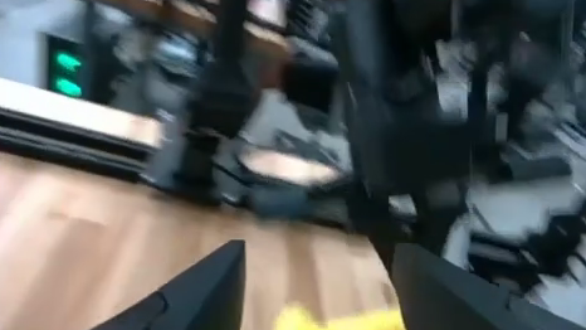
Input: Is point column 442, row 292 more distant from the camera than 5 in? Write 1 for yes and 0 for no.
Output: 0
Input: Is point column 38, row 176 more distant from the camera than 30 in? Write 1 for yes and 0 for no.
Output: 0
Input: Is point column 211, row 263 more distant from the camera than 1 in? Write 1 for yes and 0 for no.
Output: 1
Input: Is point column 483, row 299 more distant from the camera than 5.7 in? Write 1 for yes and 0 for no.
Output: 0
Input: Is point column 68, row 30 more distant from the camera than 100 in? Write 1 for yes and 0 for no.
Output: 0
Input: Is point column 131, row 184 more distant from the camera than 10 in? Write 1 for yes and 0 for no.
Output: 1
